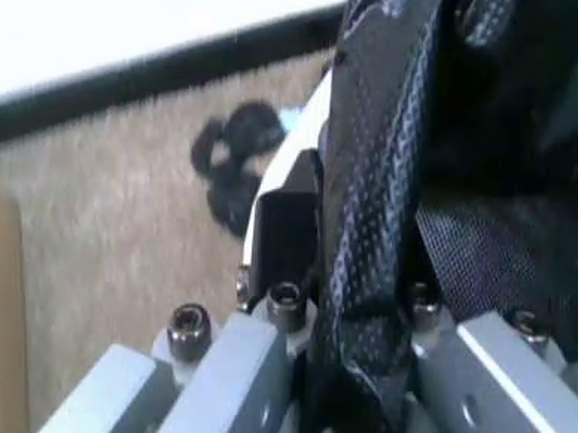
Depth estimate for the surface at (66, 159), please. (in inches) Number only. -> 21.2
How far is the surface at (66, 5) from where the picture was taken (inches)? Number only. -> 17.6
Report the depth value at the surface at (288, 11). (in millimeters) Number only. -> 559
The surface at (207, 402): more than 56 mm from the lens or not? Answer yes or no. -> yes
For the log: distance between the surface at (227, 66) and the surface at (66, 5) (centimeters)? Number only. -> 19.0
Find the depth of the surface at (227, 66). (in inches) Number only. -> 22.7
